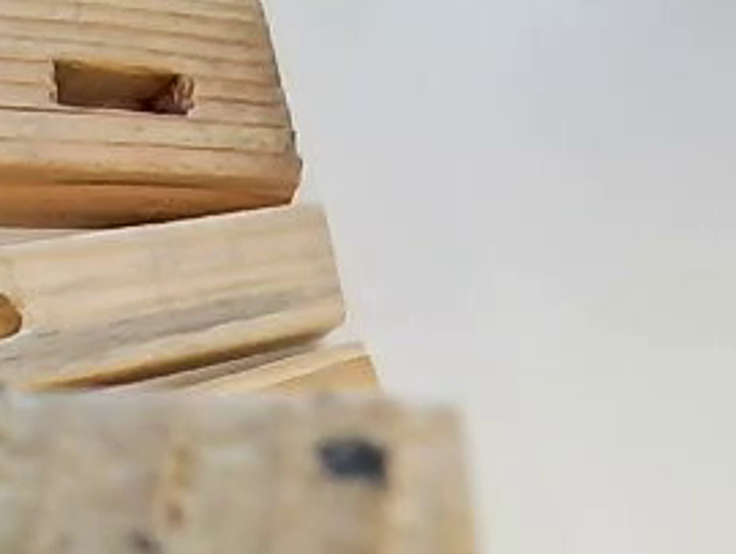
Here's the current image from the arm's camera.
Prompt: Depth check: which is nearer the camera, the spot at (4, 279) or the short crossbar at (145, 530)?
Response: The short crossbar at (145, 530).

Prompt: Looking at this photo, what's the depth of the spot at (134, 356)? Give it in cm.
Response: 17.2 cm.

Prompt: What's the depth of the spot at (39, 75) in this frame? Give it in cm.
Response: 19.3 cm.

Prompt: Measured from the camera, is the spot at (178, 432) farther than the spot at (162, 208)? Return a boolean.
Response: False

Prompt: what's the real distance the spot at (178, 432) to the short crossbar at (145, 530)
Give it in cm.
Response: 0.8 cm.

